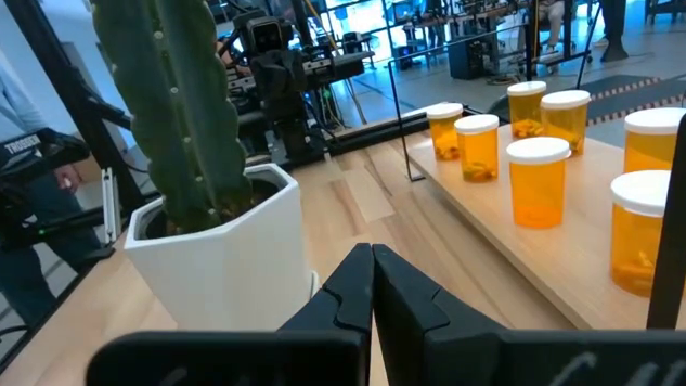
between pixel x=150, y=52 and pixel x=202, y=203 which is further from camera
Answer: Pixel x=202, y=203 lies farther out.
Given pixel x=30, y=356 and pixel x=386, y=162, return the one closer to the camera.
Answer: Pixel x=30, y=356, I think.
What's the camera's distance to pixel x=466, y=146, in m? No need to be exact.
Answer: The depth is 0.38 meters.
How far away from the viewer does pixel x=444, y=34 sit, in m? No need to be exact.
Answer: Depth: 3.48 meters.
